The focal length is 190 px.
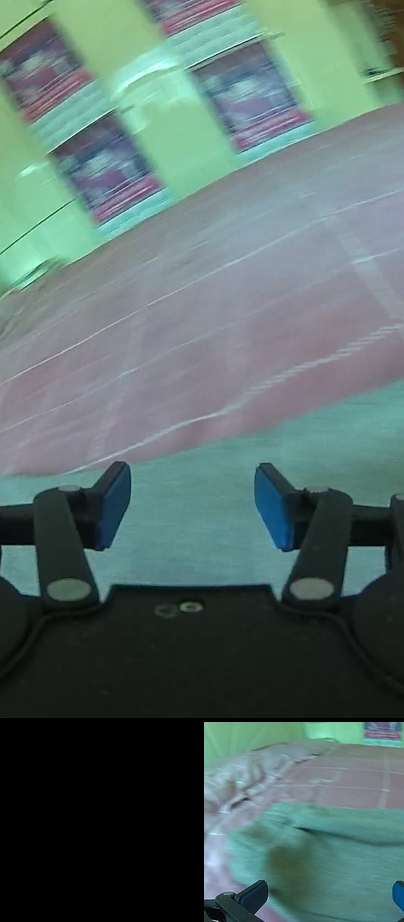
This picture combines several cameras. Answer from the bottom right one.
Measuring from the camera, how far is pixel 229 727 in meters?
0.905

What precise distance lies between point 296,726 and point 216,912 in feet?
5.952

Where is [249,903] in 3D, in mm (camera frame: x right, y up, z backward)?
(-35, -49, -106)

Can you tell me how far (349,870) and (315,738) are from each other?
198.6cm

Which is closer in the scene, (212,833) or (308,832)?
(308,832)

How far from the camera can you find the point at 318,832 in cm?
23.9

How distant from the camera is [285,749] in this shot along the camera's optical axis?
90.3 centimetres

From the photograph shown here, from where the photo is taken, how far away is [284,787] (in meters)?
0.548

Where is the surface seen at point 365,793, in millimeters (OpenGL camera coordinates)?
(149, 71, -445)

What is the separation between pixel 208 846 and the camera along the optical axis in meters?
0.312

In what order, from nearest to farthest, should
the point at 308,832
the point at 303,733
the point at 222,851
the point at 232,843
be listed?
the point at 232,843, the point at 308,832, the point at 222,851, the point at 303,733

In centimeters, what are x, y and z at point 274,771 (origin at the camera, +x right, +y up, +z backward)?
(-11.4, 18.8, -68.9)

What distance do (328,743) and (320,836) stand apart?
1200mm

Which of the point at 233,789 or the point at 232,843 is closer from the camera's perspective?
the point at 232,843

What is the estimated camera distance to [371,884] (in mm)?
178

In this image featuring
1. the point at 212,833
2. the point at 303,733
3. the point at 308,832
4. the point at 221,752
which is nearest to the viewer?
the point at 308,832

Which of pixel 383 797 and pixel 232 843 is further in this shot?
pixel 383 797

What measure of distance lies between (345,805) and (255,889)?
310 millimetres

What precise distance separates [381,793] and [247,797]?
34.5cm

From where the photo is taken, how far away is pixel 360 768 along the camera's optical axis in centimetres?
63.0

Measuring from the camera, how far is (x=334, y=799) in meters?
0.429

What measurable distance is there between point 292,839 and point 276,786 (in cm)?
37.4

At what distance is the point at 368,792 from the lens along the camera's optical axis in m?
0.453
